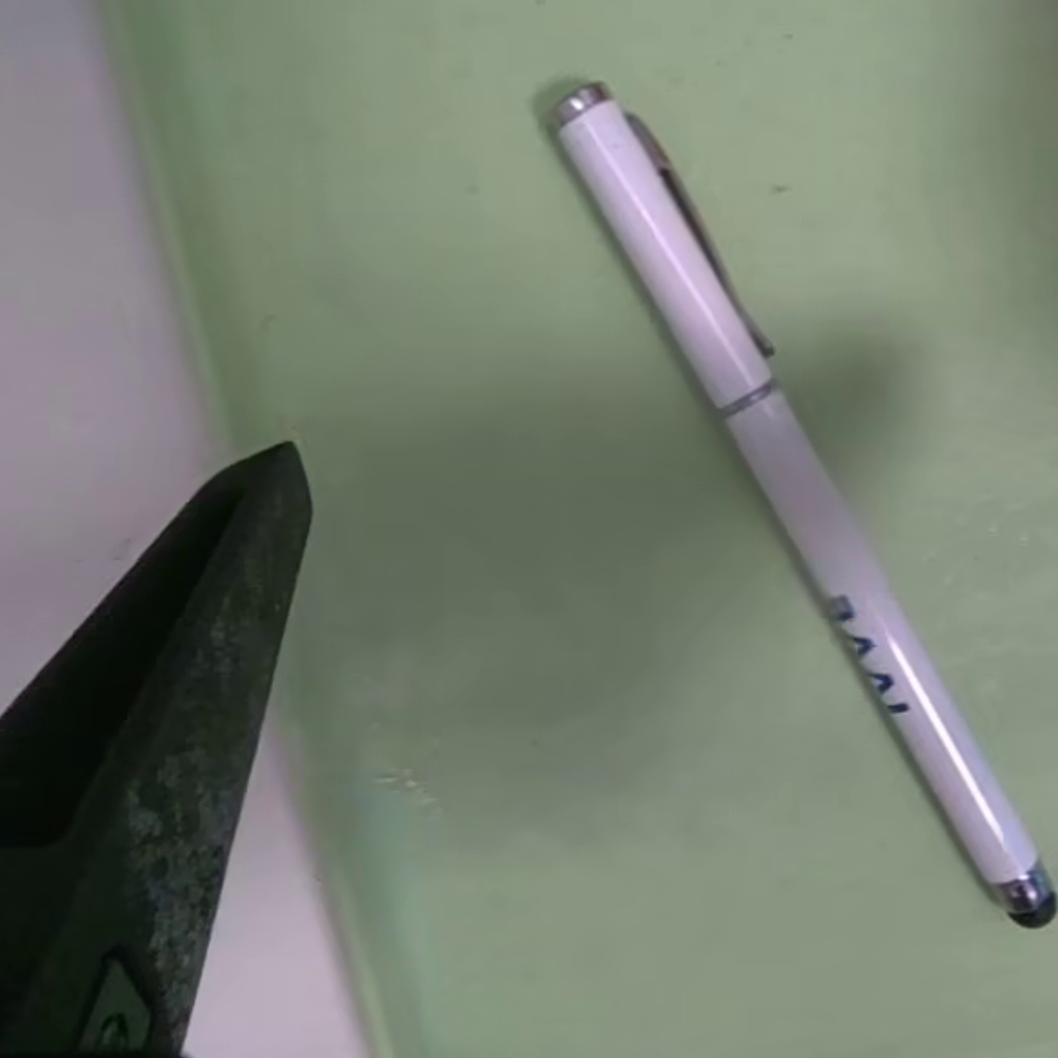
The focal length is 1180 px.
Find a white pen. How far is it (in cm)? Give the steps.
Pixel: (626, 168)
Edge pixels: (578, 88), (1048, 918)
Size in the image = √((1048 - 578)² + (918 - 88)²) = 954 px
Physical size ≈ 13.9 cm
Depth = focal length · physical size / size in the image = 1180 · 13.9 / 954 = 17.2 cm
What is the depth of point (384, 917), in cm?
17.8
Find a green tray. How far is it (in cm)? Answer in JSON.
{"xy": [1055, 146], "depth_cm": 16.7}
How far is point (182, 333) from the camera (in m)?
0.17
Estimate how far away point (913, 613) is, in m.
0.18
